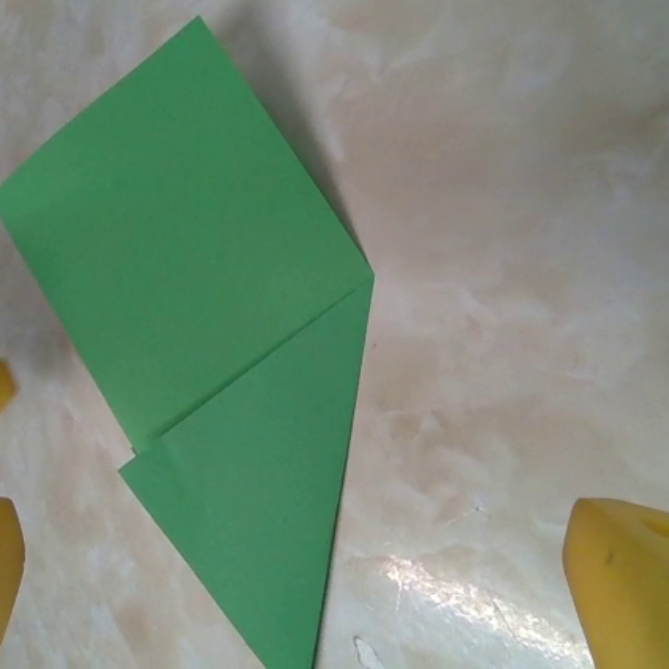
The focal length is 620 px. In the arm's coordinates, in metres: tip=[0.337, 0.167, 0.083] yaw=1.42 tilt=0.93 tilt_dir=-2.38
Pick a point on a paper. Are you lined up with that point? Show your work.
Paper: at (204, 280)
Spot straight below the gripper: (519, 461)
Gap right in the image ≈ -0.088 m
Gap up in the image ≈ 0.046 m
Image right, in the arm's axes = (cos(yaw), sin(yaw)) = (cos(1.42), sin(1.42)) = (0.150, 0.989)
Image up, in the arm's axes = (-sin(yaw), cos(yaw)) = (-0.989, 0.150)
Move = gap right × image right + gap up × image up = -0.088 × (0.150, 0.989) + 0.046 × (-0.989, 0.150) = (-0.059, -0.080) m
Target = tip + move = (0.337, 0.167) + (-0.059, -0.080) = (0.278, 0.087) m
Length of the move = √((-0.059)² + (-0.080)²) = 0.099 m
Lined up (within 0.02 m)? 0.099 ≥ 0.02, so no
